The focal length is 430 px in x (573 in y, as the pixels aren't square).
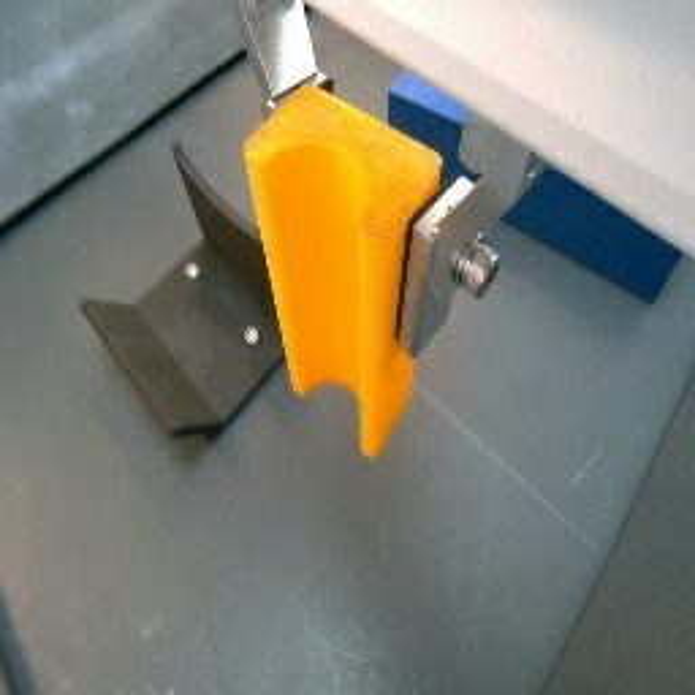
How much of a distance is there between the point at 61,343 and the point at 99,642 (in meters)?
0.182

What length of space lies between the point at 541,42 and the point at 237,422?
0.251 m

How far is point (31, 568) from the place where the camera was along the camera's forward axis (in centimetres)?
25.3

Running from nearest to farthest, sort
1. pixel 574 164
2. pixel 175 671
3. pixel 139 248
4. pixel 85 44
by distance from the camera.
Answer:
1. pixel 574 164
2. pixel 175 671
3. pixel 139 248
4. pixel 85 44

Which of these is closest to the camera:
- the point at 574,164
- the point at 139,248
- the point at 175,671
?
the point at 574,164

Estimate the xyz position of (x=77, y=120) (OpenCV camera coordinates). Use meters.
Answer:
(-0.262, -0.170, 0.419)

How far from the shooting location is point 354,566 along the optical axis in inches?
9.28

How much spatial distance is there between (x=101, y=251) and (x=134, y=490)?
0.188 meters

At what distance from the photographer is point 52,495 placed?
0.896 feet

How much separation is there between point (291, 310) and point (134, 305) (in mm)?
225

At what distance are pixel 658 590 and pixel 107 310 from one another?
1.135ft

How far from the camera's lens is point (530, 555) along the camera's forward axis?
0.229m

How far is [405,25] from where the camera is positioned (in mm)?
81

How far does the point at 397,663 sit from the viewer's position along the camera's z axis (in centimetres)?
21.3

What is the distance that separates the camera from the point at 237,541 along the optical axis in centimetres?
24.9

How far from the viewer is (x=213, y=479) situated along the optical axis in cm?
26.8

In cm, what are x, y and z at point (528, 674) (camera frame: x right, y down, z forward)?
(9.2, 12.0, 20.5)

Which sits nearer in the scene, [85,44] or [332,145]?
[332,145]

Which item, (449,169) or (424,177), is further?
(449,169)

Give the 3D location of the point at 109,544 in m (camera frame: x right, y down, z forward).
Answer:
(-0.140, 0.090, 0.255)

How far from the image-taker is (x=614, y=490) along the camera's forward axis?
0.785 feet

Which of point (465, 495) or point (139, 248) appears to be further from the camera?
point (139, 248)

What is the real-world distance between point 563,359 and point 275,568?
209mm
